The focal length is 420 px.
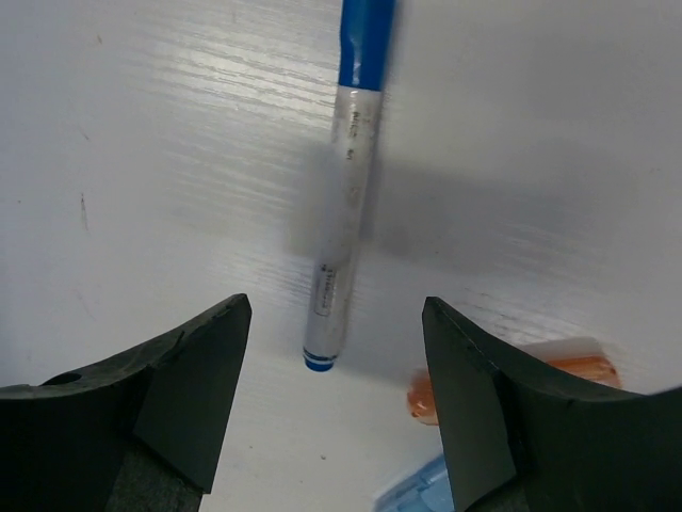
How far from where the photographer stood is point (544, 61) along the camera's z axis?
0.442 feet

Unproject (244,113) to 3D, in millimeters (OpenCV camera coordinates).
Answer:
(-39, -51, 153)

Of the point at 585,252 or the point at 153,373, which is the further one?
the point at 585,252

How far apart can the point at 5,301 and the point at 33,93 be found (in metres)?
0.103

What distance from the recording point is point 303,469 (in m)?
0.216

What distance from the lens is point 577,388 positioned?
0.069 metres

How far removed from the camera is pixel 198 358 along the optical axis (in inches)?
4.10

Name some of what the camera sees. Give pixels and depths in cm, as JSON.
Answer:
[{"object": "pen", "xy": [346, 181], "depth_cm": 15.0}]

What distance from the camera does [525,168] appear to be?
14.8 cm

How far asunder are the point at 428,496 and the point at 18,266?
21.9 cm

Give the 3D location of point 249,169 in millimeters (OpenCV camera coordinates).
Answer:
(-38, -32, 160)

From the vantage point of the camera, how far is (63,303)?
195mm

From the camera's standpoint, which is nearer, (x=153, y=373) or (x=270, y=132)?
(x=153, y=373)

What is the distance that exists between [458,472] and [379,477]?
127 mm

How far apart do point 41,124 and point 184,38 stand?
2.80 inches

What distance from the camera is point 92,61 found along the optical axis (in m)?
0.152

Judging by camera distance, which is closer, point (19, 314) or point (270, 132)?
point (270, 132)

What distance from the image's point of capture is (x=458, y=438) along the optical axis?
3.93 inches
